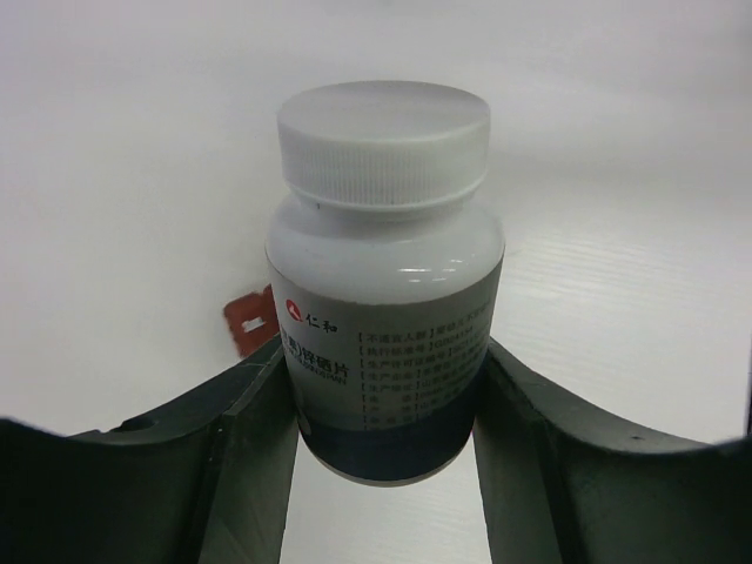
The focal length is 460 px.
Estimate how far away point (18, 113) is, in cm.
35.8
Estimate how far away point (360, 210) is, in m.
0.07
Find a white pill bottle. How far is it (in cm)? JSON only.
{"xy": [382, 276], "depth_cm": 7.7}
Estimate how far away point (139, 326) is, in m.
0.32
